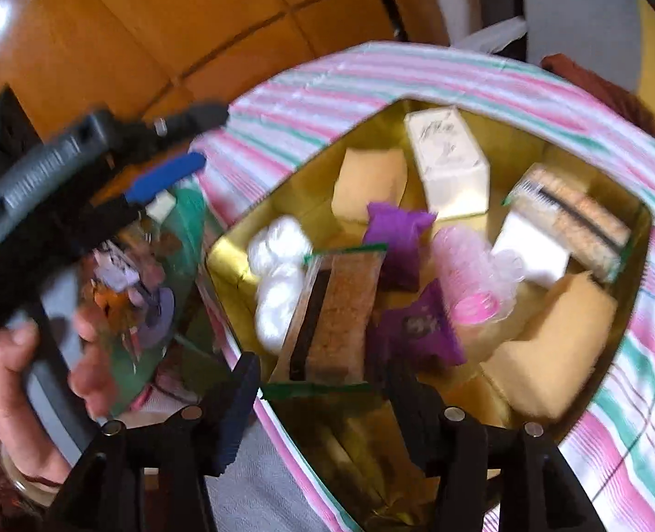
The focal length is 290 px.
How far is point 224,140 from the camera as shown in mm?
523

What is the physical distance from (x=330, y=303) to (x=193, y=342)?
400 millimetres

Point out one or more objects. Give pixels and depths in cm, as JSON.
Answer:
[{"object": "white box", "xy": [447, 163], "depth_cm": 19.4}, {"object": "white block", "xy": [530, 246], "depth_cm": 16.6}, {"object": "green-edged wrapper", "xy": [332, 315], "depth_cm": 16.5}, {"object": "gold tray", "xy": [226, 260], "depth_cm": 26.1}]

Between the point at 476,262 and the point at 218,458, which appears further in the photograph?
the point at 476,262

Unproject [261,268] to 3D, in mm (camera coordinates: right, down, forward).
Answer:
(-55, 2, 236)

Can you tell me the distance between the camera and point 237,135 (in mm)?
510

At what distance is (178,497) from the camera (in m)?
0.040

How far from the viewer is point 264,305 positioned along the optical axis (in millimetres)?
203

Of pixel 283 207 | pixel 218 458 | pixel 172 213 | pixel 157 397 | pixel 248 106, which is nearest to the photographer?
pixel 218 458

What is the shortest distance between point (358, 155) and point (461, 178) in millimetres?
106

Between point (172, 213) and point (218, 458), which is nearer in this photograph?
point (218, 458)

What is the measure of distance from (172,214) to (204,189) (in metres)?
0.091

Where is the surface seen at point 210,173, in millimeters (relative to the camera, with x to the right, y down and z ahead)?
(-206, -168, 460)

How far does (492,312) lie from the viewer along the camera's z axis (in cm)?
14.8

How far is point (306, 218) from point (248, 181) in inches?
6.00

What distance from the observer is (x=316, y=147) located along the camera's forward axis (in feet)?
1.199

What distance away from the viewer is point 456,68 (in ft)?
1.158

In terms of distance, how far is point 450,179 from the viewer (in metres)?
0.193
